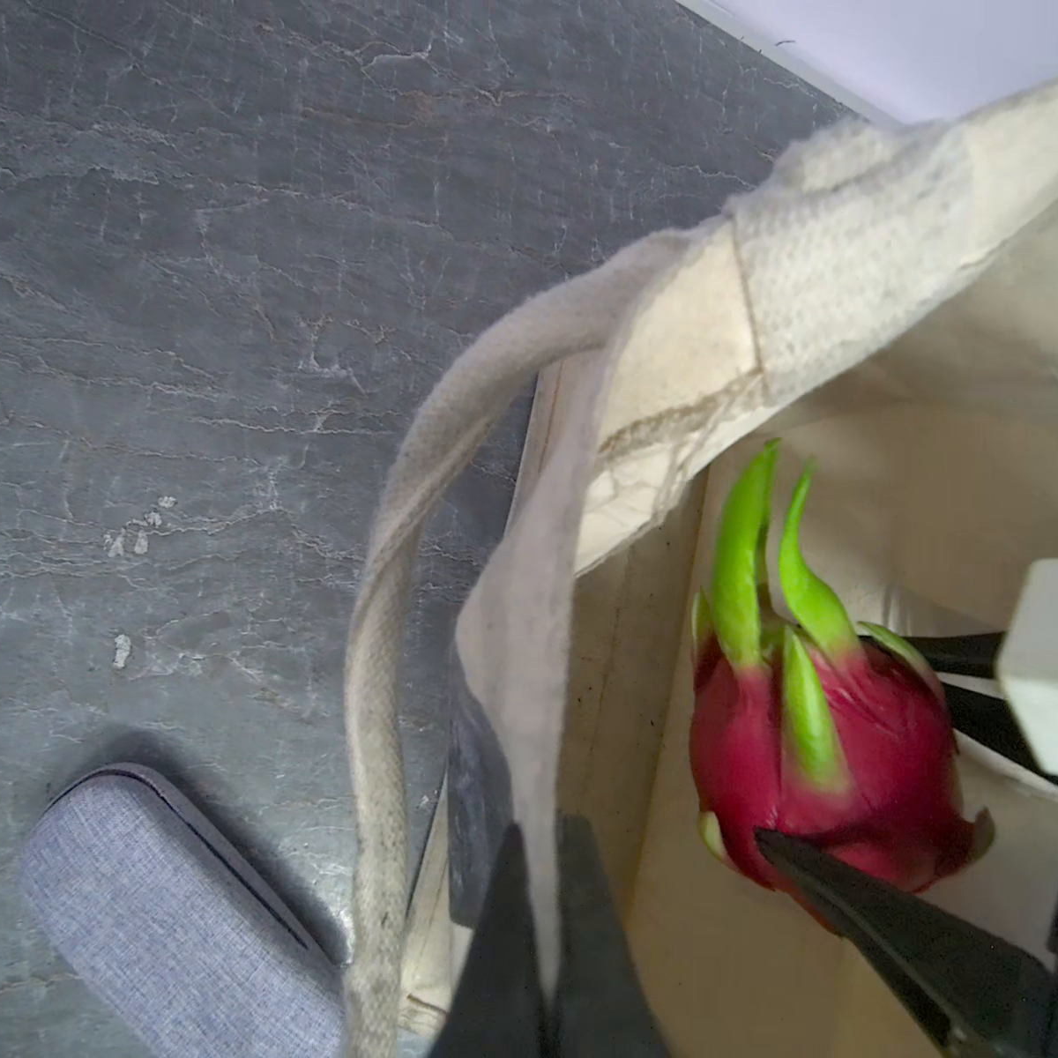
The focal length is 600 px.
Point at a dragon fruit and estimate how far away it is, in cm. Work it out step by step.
Location: (820, 733)
Opposite edges: (691, 723), (907, 643)
Size in the image = sqrt((907 - 691)^2 + (723 - 643)^2) = 230 px
Real size: about 7.2 cm
Depth = focal length * real size / size in the image = 600 * 7.2 / 230 = 18.8 cm
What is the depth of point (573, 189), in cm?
37.6
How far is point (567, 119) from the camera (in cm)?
38.0
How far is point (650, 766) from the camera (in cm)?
30.9
